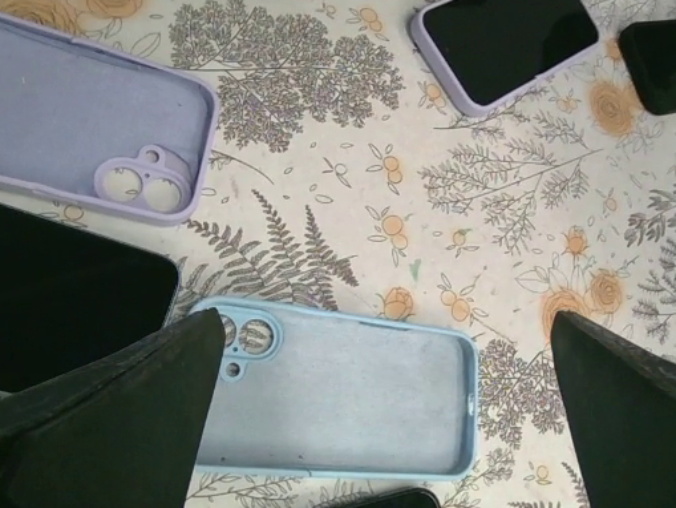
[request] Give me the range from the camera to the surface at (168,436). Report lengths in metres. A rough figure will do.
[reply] 0.12 metres.
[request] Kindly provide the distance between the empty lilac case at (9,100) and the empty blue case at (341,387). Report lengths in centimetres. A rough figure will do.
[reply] 20 centimetres.
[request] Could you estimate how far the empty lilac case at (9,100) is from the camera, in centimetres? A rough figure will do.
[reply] 26 centimetres.
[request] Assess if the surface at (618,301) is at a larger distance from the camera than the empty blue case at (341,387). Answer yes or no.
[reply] Yes.
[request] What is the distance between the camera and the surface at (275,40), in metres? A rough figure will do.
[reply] 0.32 metres.
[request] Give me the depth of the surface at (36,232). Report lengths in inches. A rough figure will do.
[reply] 10 inches.
